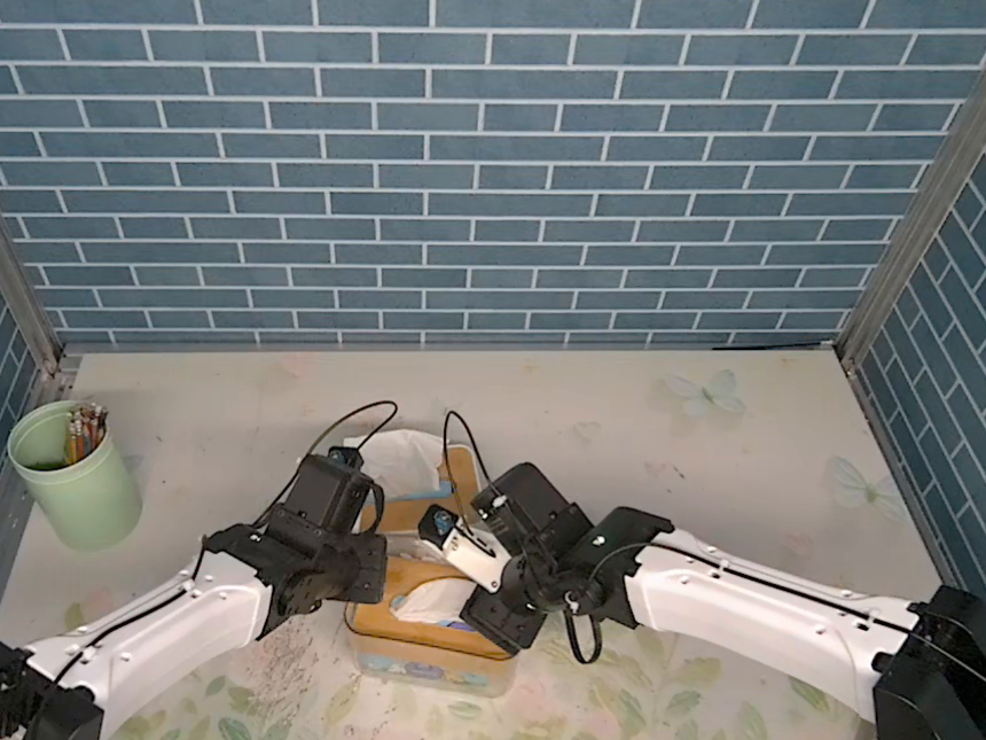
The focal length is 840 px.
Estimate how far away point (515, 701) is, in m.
0.908
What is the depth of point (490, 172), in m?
1.043
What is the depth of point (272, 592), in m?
0.616
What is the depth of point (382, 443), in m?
0.951
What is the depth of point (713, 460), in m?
1.120
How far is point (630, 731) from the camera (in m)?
0.883
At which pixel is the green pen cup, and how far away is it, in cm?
(91, 500), 92.6 cm
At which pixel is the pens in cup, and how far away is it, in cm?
(84, 427), 90.6 cm
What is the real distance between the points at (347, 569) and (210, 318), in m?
0.597
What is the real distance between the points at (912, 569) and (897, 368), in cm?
30.4
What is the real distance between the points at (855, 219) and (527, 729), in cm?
77.8
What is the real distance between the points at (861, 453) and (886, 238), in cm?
29.0
